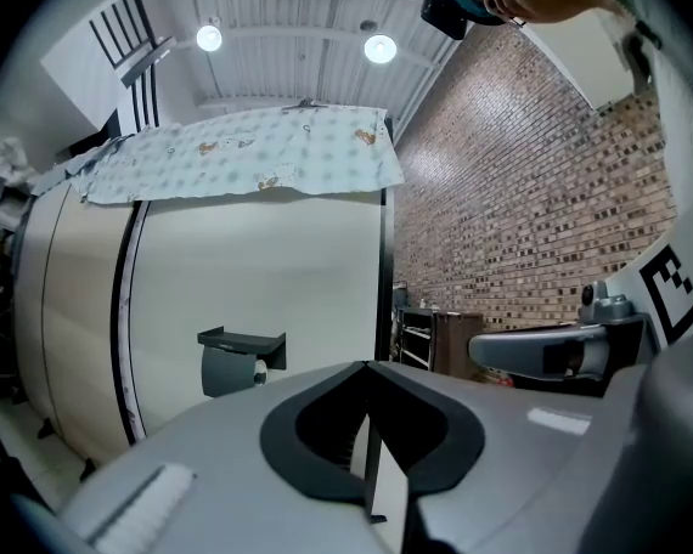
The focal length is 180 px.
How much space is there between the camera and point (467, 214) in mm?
2005

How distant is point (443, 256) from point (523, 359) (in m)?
2.737

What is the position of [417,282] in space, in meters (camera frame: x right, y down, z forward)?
(1.239, 0.096, 3.053)

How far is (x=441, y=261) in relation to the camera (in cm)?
249.1

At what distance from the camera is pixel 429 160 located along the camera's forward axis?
2.836 meters

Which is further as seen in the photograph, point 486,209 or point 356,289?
point 486,209

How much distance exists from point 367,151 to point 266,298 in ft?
1.646

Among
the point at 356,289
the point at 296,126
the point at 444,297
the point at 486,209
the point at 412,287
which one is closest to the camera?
the point at 356,289

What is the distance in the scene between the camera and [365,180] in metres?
0.459

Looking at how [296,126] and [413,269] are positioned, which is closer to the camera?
[296,126]

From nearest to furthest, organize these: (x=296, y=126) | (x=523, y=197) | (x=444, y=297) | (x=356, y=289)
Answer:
(x=356, y=289) → (x=296, y=126) → (x=523, y=197) → (x=444, y=297)

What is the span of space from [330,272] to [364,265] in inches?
3.41

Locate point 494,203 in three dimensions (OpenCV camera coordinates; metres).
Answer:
(1.610, -0.817, 1.578)

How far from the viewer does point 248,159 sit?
0.480 metres

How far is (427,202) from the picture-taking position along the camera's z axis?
9.583 ft

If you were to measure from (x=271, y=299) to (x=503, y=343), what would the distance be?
1.495 ft

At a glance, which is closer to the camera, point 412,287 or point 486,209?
point 486,209

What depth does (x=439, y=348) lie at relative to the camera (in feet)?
5.345

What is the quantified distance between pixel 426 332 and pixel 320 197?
1812 millimetres

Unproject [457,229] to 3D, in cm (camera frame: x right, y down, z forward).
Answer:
(149.9, -65.7, 218.7)

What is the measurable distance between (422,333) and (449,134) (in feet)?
10.144

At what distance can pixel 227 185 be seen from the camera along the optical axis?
18.10 inches

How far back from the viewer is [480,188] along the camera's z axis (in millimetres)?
1761
